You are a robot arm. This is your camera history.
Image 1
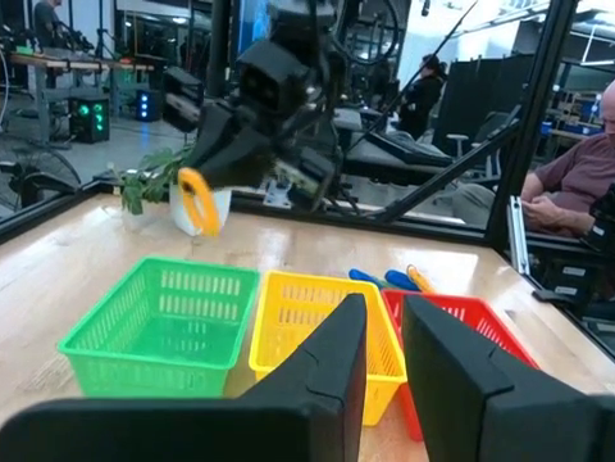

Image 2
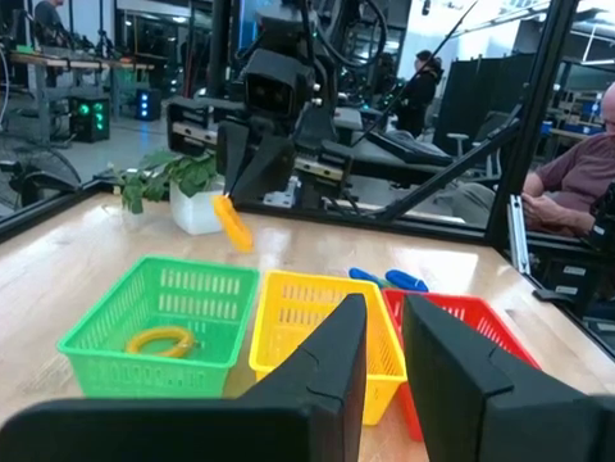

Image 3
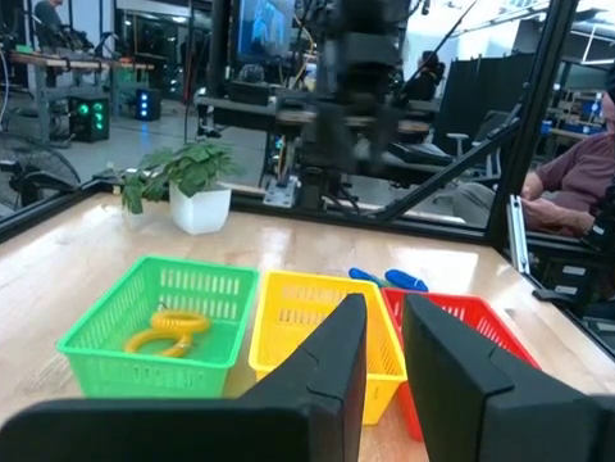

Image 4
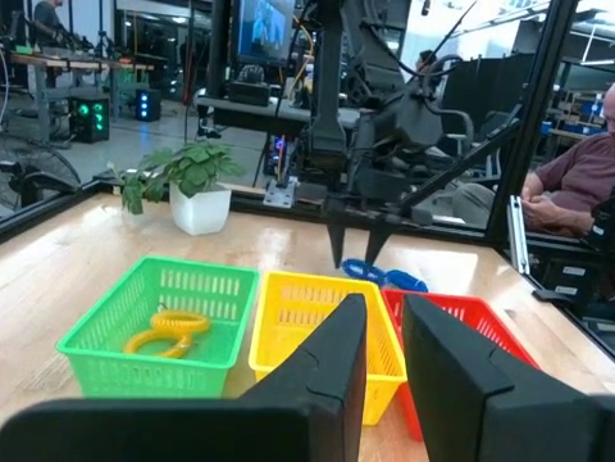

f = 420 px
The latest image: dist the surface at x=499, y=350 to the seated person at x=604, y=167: 143.0cm.
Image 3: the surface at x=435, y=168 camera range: 113.0cm.
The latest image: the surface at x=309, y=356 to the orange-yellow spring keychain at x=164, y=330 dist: 33.1cm.
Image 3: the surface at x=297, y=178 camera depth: 76.1cm.
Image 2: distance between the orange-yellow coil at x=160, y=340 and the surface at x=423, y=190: 52.3cm.
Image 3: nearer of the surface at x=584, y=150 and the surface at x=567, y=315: The surface at x=567, y=315.
